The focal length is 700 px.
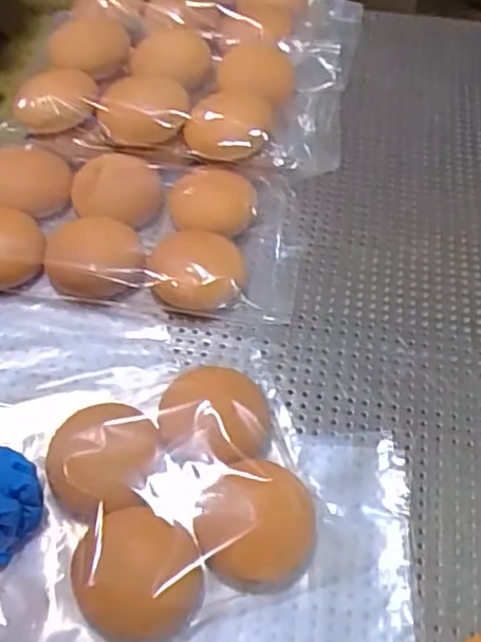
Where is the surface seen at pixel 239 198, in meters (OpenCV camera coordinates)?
(-0.001, -0.134, 0.781)

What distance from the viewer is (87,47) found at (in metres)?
0.906

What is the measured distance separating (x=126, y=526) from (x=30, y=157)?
45.0cm

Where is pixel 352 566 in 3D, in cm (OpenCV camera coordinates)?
(9.2, 20.1, 55.7)

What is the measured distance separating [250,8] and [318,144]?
0.225 metres

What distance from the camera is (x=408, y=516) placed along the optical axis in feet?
1.934

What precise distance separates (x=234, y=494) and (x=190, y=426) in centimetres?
7.1

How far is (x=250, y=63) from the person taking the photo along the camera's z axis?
0.907 m

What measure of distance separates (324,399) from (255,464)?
115 millimetres

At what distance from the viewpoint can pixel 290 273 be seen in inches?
29.47

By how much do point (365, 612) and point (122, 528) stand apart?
0.204 metres

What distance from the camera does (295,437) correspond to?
62.0cm

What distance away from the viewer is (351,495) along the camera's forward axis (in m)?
0.592

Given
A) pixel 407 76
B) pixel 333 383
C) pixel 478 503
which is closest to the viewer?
pixel 478 503

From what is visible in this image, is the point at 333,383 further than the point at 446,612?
Yes

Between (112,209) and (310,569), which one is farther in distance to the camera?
(112,209)

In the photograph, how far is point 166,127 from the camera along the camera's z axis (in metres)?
0.785

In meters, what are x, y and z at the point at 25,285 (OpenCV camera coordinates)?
(-0.215, -0.035, 0.708)

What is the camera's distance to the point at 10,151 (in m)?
0.786

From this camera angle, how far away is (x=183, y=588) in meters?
0.508

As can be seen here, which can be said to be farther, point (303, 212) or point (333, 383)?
point (303, 212)

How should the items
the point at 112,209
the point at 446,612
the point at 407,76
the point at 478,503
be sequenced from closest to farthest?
the point at 446,612 → the point at 478,503 → the point at 112,209 → the point at 407,76

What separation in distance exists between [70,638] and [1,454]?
0.155 metres
